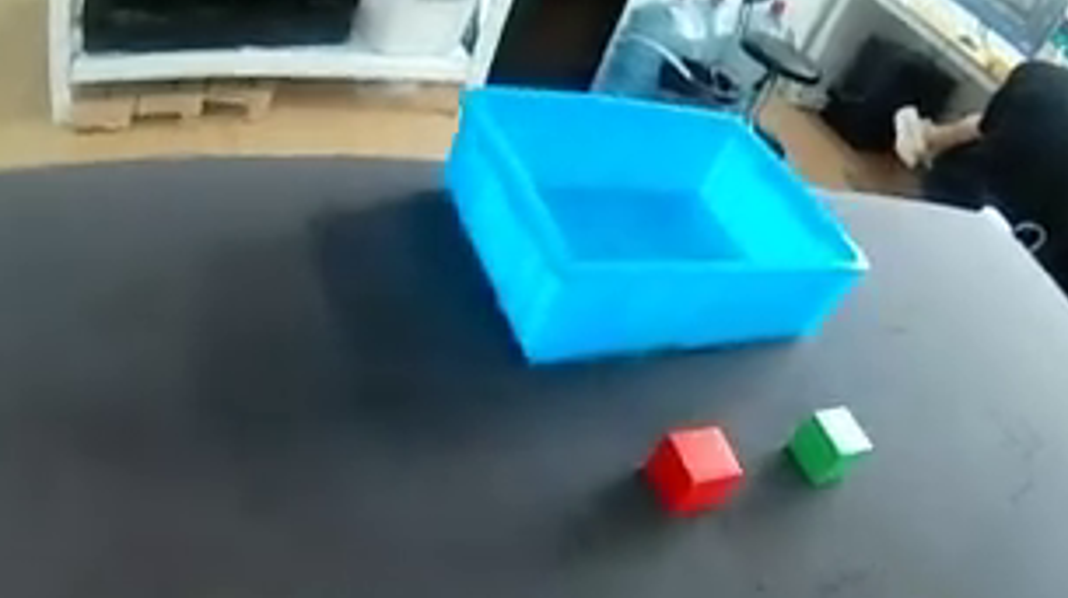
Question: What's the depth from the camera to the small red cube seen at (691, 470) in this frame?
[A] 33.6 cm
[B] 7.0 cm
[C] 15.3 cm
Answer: A

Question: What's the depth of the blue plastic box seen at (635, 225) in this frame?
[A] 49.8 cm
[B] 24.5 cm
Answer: A

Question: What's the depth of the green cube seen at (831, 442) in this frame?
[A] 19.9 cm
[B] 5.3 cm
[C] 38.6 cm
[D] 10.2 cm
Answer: C

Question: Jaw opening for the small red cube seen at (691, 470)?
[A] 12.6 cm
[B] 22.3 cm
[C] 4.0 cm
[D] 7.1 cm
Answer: C

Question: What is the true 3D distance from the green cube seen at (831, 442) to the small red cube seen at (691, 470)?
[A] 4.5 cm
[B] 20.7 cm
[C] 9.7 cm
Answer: C

